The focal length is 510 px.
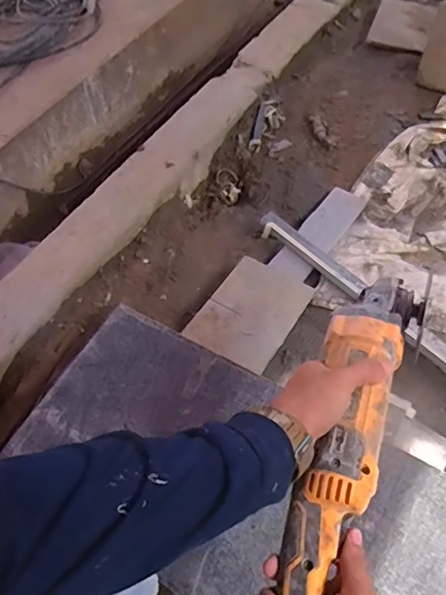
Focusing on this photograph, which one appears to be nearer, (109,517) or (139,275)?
(109,517)

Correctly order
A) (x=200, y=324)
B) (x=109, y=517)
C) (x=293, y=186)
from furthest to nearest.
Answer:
(x=293, y=186), (x=200, y=324), (x=109, y=517)

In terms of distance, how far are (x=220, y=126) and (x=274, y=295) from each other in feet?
1.490

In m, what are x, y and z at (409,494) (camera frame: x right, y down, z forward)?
(0.233, 0.246, 0.639)

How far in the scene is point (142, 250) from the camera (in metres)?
0.955

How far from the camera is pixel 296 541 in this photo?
413 mm

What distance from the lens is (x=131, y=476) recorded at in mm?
310

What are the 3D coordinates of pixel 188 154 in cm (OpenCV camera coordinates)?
(-7.0, -28.9, 104.7)

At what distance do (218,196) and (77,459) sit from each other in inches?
33.34

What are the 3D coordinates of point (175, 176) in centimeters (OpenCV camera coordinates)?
(-9.5, -23.9, 101.8)

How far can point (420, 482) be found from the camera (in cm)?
64.5

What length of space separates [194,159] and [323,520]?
2.625 ft

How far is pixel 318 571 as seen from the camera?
40.0 cm

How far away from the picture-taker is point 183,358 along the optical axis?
75.1 centimetres

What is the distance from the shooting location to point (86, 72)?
1.254 metres

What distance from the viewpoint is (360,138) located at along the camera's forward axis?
106.3 centimetres

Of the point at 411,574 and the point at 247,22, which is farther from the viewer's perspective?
the point at 247,22

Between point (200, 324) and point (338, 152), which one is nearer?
point (200, 324)

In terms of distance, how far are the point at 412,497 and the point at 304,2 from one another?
1.218 metres

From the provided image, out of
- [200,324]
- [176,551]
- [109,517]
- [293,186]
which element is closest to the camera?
[109,517]

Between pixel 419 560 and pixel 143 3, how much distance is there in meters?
1.384

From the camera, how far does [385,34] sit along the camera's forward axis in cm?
127.0

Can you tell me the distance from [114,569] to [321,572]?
190 mm
